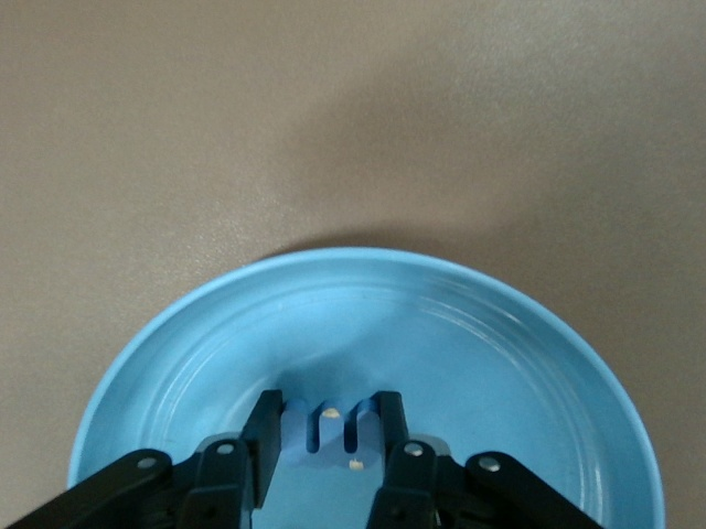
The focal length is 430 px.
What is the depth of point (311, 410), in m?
0.156
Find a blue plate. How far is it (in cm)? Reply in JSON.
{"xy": [334, 325], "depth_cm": 15.1}
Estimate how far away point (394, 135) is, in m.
0.148
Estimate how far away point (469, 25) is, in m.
0.141
